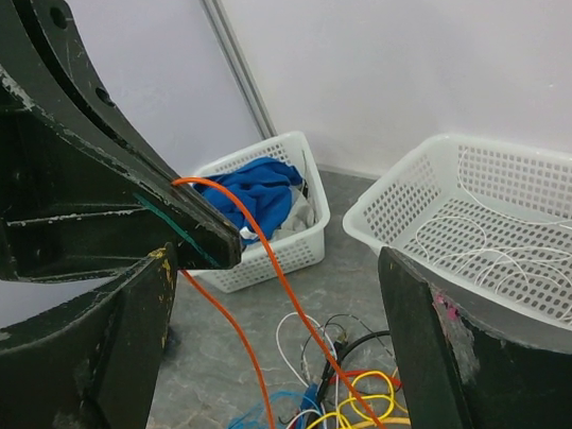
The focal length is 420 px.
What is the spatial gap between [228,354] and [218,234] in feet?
1.77

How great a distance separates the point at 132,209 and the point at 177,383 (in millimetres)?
565

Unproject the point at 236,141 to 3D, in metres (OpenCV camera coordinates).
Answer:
(-0.119, -0.174, 0.985)

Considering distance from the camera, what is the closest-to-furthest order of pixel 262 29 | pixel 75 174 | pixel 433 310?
pixel 433 310 < pixel 75 174 < pixel 262 29

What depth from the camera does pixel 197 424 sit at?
0.57 m

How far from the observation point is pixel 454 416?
0.09 meters

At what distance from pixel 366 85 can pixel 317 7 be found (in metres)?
0.16

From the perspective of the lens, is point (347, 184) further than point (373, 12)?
Yes

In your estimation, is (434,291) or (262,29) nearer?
(434,291)

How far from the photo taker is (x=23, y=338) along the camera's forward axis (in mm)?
74

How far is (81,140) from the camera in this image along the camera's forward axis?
5.34 inches

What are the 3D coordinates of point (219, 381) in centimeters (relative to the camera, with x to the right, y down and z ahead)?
(-9.8, 24.6, 61.5)

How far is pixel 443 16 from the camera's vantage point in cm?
56.7

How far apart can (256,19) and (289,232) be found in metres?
0.43

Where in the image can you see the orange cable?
(276, 267)

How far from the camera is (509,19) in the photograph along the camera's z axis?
0.52 meters

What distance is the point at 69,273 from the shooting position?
0.15m

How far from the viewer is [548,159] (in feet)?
1.88
